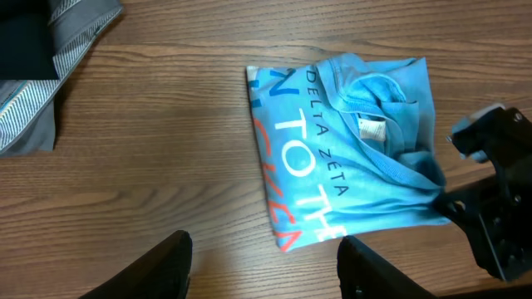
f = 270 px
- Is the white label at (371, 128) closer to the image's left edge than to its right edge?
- no
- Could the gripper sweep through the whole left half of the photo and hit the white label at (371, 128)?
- no
